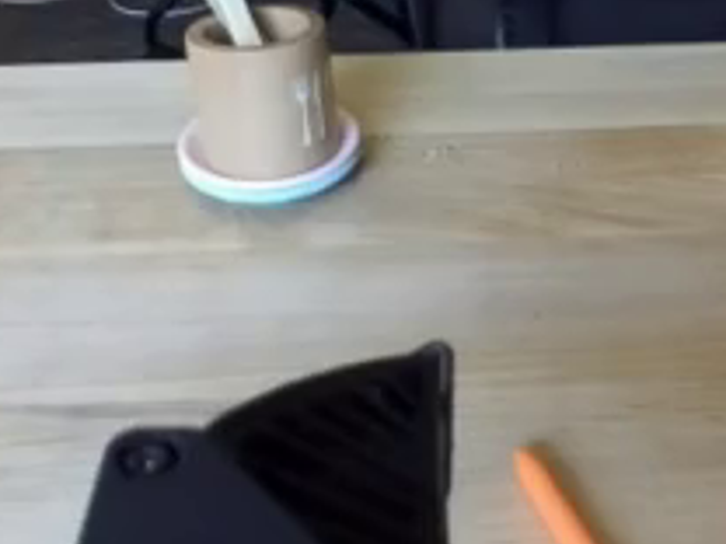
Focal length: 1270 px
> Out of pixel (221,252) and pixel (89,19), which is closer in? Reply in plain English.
Pixel (221,252), it seems.
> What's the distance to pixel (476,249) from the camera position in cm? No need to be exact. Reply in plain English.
Around 50 cm.
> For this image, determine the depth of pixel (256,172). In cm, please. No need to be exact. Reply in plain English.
54 cm or so.
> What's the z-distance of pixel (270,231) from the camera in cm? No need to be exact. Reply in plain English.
Close to 53 cm.
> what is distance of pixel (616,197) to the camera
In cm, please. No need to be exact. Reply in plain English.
52 cm from the camera.
